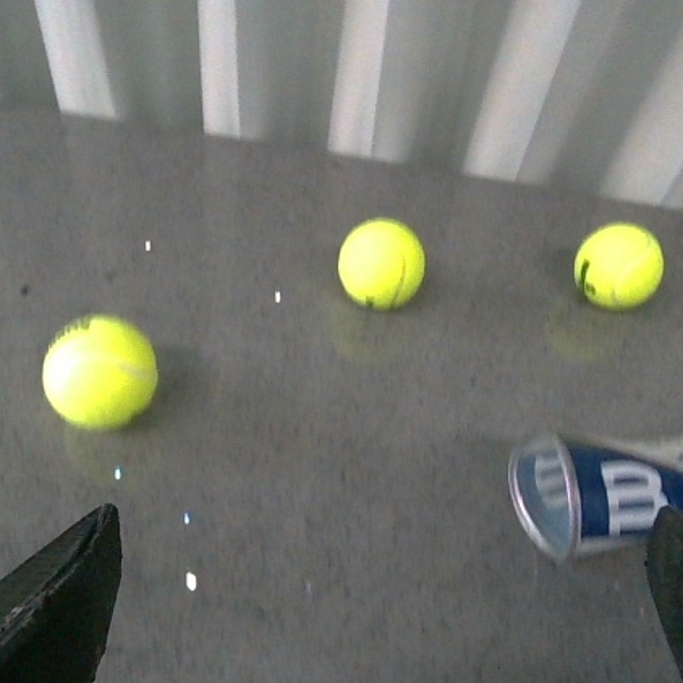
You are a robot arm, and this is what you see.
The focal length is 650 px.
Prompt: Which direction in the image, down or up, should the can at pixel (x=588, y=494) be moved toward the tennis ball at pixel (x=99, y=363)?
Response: up

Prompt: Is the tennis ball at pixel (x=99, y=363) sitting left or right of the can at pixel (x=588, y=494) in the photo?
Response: left

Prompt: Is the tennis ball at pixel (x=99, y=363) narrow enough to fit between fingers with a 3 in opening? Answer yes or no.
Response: yes

